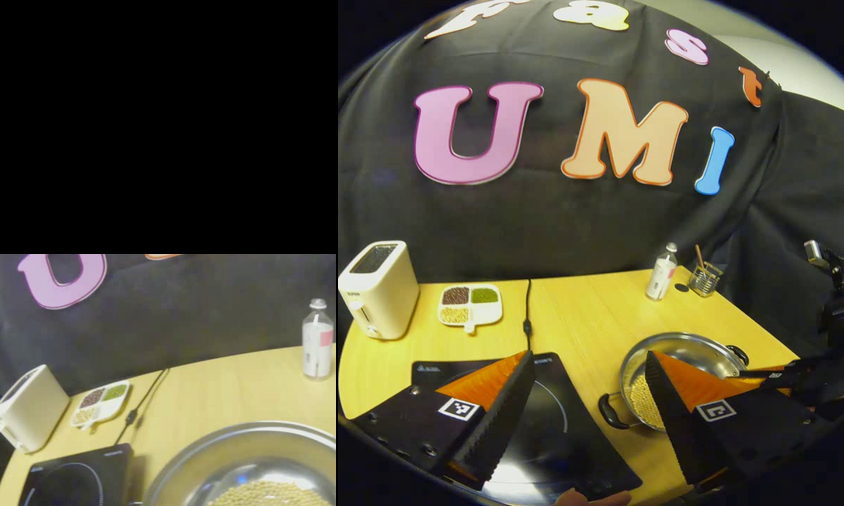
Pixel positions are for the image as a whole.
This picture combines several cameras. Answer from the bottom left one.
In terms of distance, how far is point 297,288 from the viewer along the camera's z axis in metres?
0.493

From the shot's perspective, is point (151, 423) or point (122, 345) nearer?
point (151, 423)

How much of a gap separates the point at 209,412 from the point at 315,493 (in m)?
0.263

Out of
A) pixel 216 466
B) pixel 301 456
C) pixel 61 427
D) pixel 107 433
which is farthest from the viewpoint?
pixel 61 427

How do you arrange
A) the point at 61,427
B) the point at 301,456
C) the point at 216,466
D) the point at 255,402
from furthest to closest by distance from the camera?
the point at 61,427 > the point at 255,402 > the point at 216,466 > the point at 301,456

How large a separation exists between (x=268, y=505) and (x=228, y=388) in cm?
30.9

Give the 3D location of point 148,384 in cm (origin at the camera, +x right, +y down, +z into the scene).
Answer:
(-5.2, 0.9, 64.1)

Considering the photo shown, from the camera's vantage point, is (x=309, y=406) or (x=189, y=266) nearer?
(x=309, y=406)

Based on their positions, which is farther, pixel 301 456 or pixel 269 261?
pixel 269 261

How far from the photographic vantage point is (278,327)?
56.7 centimetres

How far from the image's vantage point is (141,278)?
536 mm

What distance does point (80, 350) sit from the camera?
0.649m

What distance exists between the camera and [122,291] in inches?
22.00

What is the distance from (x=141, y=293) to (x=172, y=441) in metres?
0.398

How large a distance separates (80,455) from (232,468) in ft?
0.884

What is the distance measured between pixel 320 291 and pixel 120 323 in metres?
0.502

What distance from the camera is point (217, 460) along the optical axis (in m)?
0.292

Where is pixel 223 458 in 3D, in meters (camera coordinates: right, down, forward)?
(0.070, 0.116, 0.291)

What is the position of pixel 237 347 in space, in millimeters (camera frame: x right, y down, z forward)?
(177, -103, 619)

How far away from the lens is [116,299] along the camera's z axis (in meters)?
0.571

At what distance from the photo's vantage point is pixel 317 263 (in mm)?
441

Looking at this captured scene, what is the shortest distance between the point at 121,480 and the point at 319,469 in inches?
10.82

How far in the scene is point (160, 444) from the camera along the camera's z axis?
1.400ft
